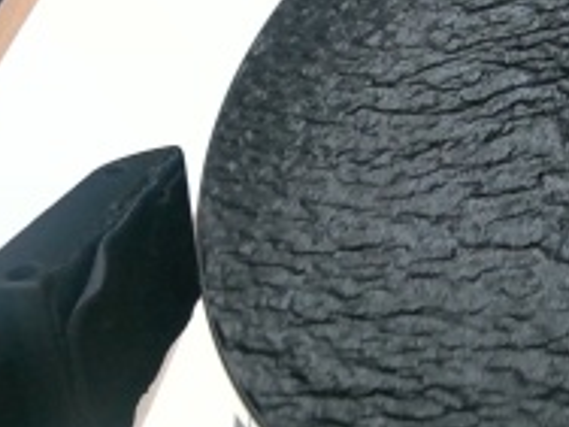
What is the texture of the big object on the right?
It has a rough, rippled surface with many roughly horizontal cracks or ridges.
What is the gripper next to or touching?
The edge of a round, dark object
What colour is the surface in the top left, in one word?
White
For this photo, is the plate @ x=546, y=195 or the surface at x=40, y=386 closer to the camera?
The surface at x=40, y=386
